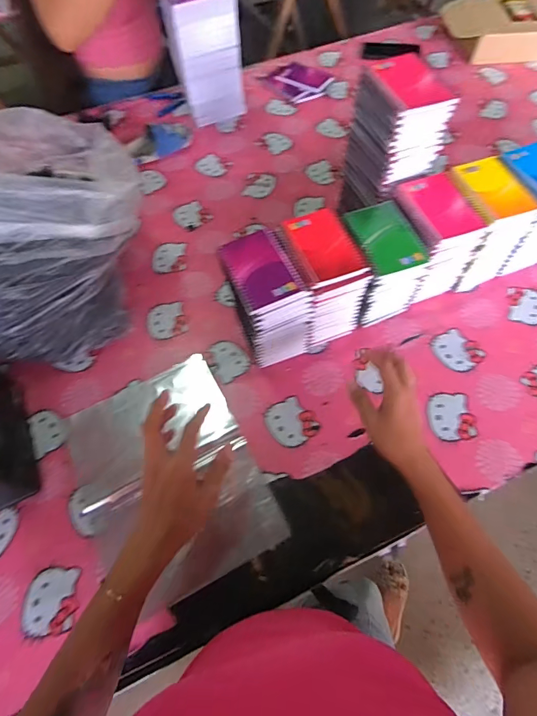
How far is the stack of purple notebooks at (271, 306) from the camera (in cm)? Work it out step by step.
Endpoints: (249, 233), (294, 357)
True span ≈ 21.2 cm
Apparent span = sqrt((294 - 249)^2 + (357 - 233)^2) = 132 px
Focal length ≈ 400 px
Depth = focal length * true span / apparent span = 400 * 21.2 / 132 = 64.2 cm
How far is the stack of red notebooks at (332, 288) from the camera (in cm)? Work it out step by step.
Endpoints: (317, 211), (346, 335)
True span ≈ 21.1 cm
Apparent span = sqrt((346 - 317)^2 + (335 - 211)^2) = 127 px
Depth = focal length * true span / apparent span = 400 * 21.1 / 127 = 66.5 cm
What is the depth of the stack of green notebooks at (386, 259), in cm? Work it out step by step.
Endpoints: (379, 203), (398, 314)
True span ≈ 18.9 cm
Apparent span = sqrt((398 - 379)^2 + (314 - 203)^2) = 113 px
Depth = focal length * true span / apparent span = 400 * 18.9 / 113 = 66.9 cm
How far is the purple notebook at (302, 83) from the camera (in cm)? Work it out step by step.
Endpoints: (262, 79), (334, 79)
True span ≈ 19.4 cm
Apparent span = 334 - 262 = 72 px
Depth = focal length * true span / apparent span = 400 * 19.4 / 72 = 107.8 cm
